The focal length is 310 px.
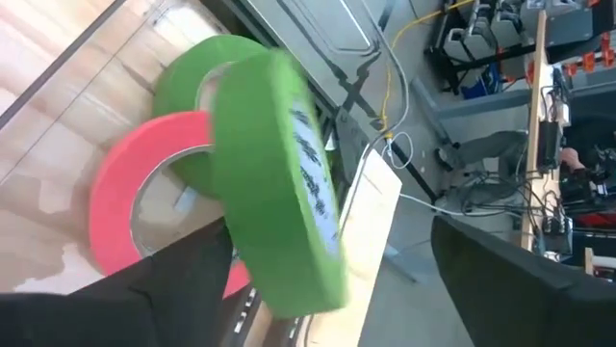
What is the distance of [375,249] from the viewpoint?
38.2 centimetres

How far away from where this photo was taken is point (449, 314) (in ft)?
7.815

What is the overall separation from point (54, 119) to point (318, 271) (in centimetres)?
17.4

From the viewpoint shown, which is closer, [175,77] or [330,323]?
[175,77]

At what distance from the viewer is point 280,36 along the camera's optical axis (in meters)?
0.268

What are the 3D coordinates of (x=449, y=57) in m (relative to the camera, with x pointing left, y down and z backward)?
(-1.132, -0.927, -2.446)

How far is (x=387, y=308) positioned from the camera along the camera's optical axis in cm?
181.1

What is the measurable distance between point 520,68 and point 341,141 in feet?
8.929

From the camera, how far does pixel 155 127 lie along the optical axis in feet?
0.538

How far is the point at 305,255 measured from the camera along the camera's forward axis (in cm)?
8.9

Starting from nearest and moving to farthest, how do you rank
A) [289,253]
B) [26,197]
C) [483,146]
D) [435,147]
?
[289,253], [26,197], [483,146], [435,147]

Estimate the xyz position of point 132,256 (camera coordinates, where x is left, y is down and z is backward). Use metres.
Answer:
(0.096, 0.045, -0.172)

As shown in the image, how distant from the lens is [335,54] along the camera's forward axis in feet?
1.015

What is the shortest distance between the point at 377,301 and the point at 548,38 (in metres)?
1.785

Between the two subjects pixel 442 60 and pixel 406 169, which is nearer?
pixel 406 169

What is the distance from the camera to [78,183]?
17.7 cm

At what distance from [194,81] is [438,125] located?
259.4 centimetres
